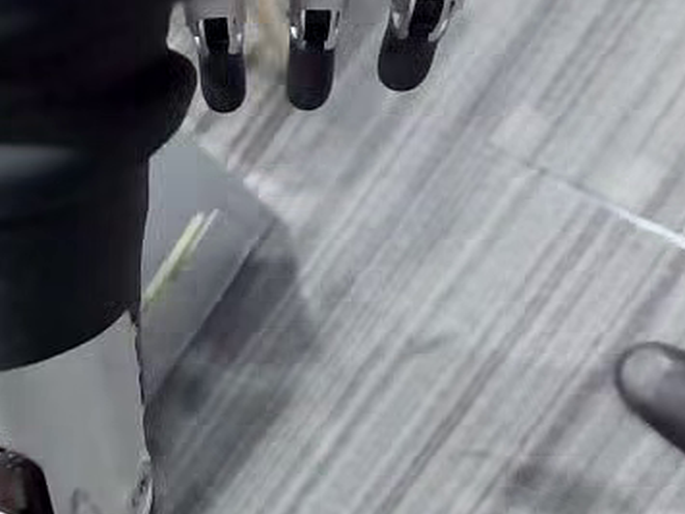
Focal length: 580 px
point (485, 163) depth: 24.6 inches.
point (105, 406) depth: 2.4 inches.
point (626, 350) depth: 22.1 inches.
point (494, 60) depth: 25.6 inches.
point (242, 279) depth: 25.8 inches.
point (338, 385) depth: 23.7 inches.
